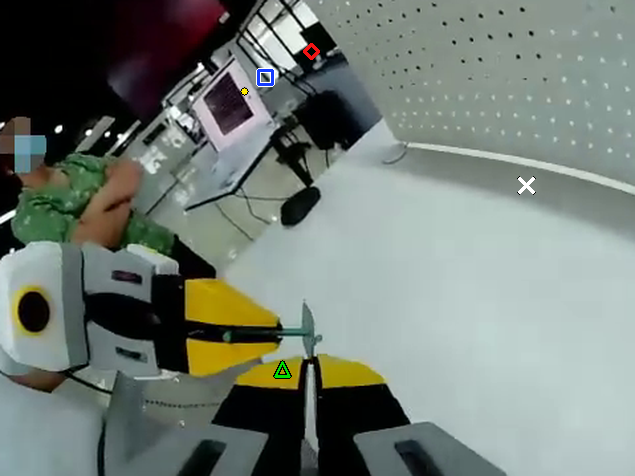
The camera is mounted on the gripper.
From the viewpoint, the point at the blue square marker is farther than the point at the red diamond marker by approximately 2.746m.
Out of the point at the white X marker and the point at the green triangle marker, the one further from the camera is the point at the white X marker.
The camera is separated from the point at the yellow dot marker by 0.686m.
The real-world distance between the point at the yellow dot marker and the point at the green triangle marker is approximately 0.773m.
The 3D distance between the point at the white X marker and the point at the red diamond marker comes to 2.809m.
